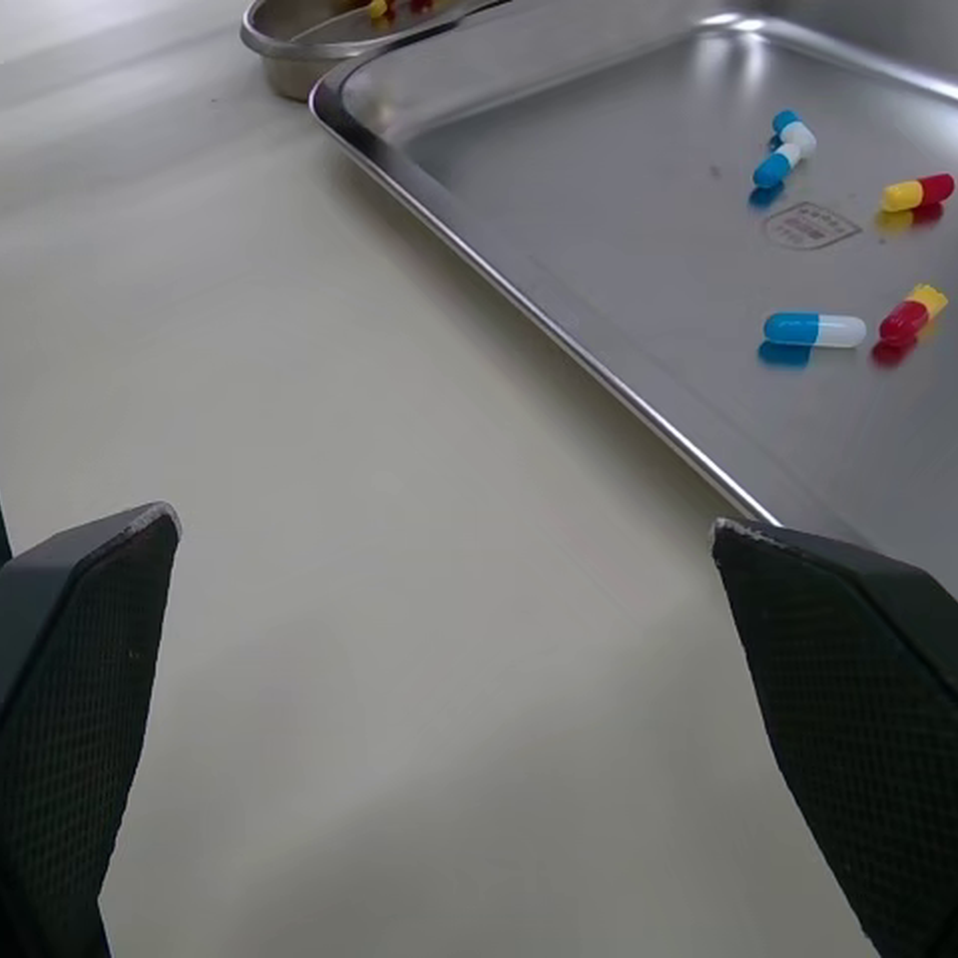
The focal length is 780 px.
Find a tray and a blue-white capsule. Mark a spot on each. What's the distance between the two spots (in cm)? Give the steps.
Tray: pixel (579, 148), depth ≈ 26.4 cm
Blue-white capsule: pixel (783, 328), depth ≈ 18.3 cm
Difference across the image ≈ 8.3 cm
Depth difference = 26.4 - 18.3 = 8.1 cm
Total distance = √(difference across the image² + depth difference²) = √(8.3² + 8.1²) = 11.6 cm
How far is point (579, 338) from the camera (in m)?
0.172
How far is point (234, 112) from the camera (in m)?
0.336
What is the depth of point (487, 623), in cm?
15.2
